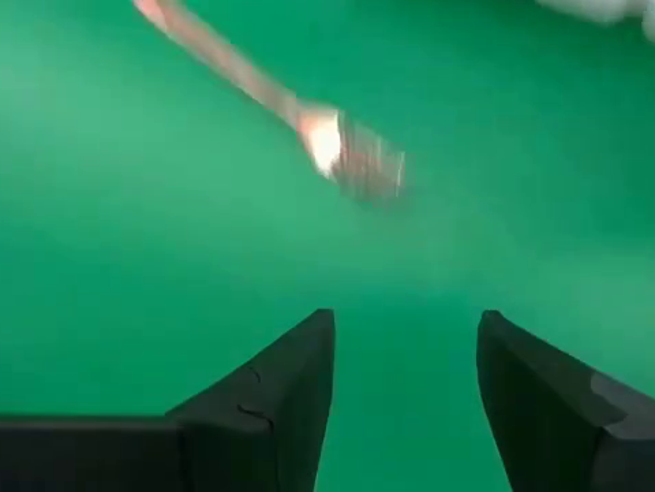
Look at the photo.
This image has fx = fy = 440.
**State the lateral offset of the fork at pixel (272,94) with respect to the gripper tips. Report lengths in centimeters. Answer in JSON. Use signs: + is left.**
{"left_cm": 6.4}

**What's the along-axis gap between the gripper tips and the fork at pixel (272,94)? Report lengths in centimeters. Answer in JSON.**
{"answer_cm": 17.4}

